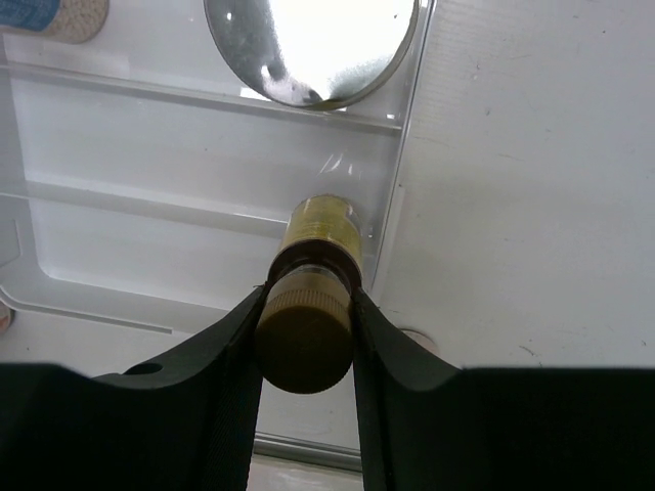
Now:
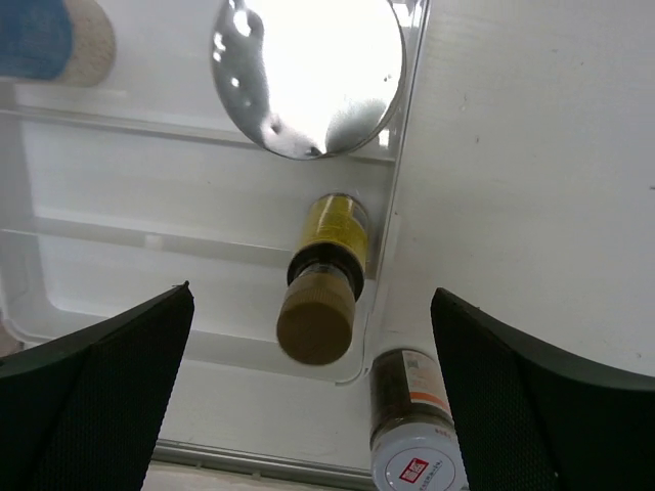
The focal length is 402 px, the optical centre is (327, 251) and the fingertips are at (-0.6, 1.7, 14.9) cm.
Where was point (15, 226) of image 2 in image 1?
[7, 189]
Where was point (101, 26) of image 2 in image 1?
out of view
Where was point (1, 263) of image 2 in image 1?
out of view
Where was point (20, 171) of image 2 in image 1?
[11, 131]
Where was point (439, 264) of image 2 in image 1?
[442, 243]
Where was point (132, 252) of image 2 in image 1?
[126, 220]
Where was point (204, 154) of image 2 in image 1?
[201, 119]
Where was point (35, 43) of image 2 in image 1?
out of view
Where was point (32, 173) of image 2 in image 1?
[23, 134]
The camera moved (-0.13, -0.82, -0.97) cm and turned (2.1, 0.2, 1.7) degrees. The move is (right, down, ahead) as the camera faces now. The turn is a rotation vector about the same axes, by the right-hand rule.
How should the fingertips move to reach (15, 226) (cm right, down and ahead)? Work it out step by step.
Same point in image 1: (7, 189)
Lens distortion: small
Corrected for the turn = (7, 189) rotated by (-2.1, -0.2, -1.7) degrees = (5, 213)
Disparity in y = 213 - 226 = -13 px
Pixels from centre = 213 - 251 = -38 px
Depth = (focal length * move down - pixels from centre * move ahead) / disparity = (402 * (-0.82) - (-38) * (-0.97)) / (-13) = (-329.64 - 36.86) / (-13) = -366.5 / (-13) = 28.2 cm
Right of the camera ≈ -22.2 cm
Down from the camera ≈ -1.8 cm
From the fingertips = (right, down, depth) - fingertips = (-22.2, -1.8, 28.2) - (-0.6, 1.7, 14.9) = (-21.6, -3.5, 13.3) cm
Between the fingers? no
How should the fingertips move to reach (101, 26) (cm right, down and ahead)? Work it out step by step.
Same point in image 1: out of view, so can't triangulate
Depth by eye ≈ 24.2 cm
Right of the camera ≈ -13.8 cm
Down from the camera ≈ -13.8 cm
From the fingertips = (right, down, depth) - fingertips = (-13.8, -13.8, 24.2) - (-0.6, 1.7, 14.9) = (-13.2, -15.5, 9.3) cm
Between the fingers? no
